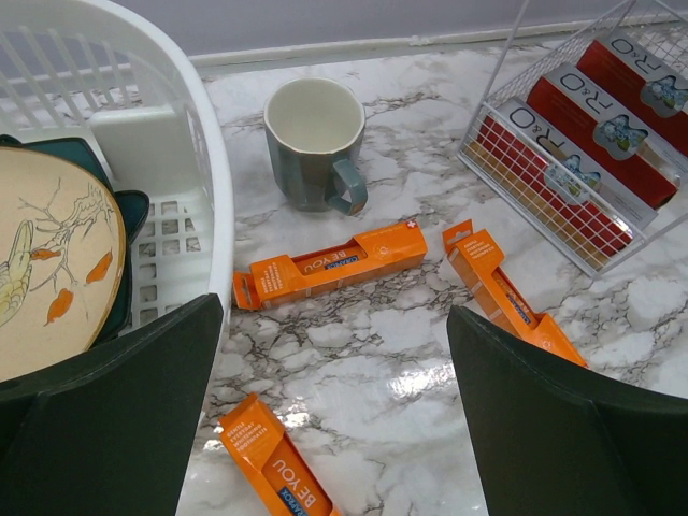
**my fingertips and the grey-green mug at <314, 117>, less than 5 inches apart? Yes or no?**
No.

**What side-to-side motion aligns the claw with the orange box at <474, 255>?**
Right by 13 centimeters.

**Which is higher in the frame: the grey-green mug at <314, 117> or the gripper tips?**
The grey-green mug at <314, 117>.

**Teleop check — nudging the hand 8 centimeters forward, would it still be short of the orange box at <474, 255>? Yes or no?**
Yes.

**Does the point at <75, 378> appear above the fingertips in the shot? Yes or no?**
No.

